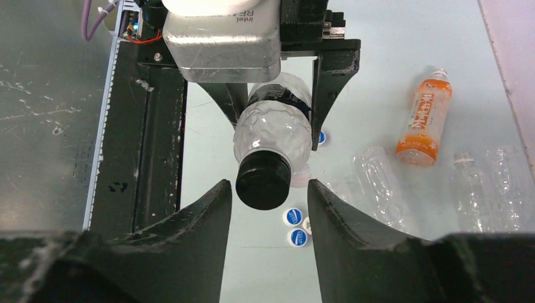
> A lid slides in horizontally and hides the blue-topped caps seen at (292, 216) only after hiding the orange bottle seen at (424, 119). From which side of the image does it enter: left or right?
right
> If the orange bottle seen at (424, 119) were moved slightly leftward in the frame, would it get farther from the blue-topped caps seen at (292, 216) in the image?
no
